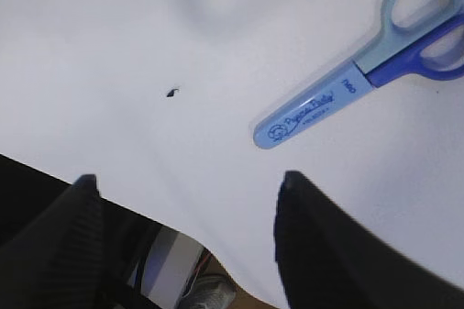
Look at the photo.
Input: Estimate how far the blue scissors near x=372, y=77 sits to the left or right of the gripper tips. Give it in mm.
Output: right 94
Input: how far in front of the tool tip is the blue scissors near x=372, y=77, along the approach
Give it in mm. Leave out the unit.
Output: 103
